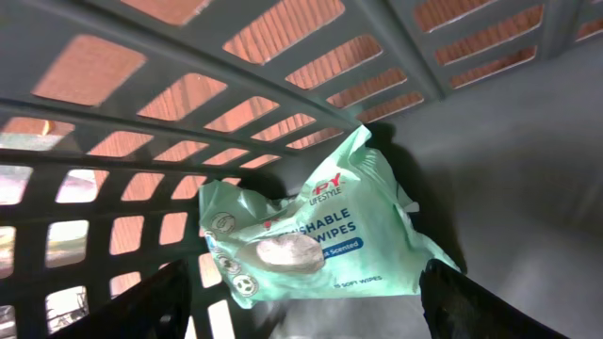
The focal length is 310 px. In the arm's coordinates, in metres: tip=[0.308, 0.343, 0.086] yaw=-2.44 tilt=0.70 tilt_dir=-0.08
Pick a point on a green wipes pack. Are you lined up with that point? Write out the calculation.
Green wipes pack: pixel (330, 244)
Where the gripper would land if it went straight down: (343, 254)
Offset right in the picture ~ -0.005 m
Offset up in the picture ~ 0.004 m
Picture right, in the arm's axes = (cos(yaw), sin(yaw)) = (cos(-2.44), sin(-2.44)) = (-0.764, -0.645)
Picture up, in the arm's axes = (-sin(yaw), cos(yaw)) = (0.645, -0.764)
Move = offset right * picture right + offset up * picture up = -0.005 * (-0.764, -0.645) + 0.004 * (0.645, -0.764) = (0.006, 0.000) m
Target = tip + move = (0.308, 0.343) + (0.006, 0.000) = (0.314, 0.343) m
Length of the move = sqrt(0.006**2 + 0.000**2) = 0.006 m
Lined up (within 0.02 m)? 0.006 < 0.02, so yes
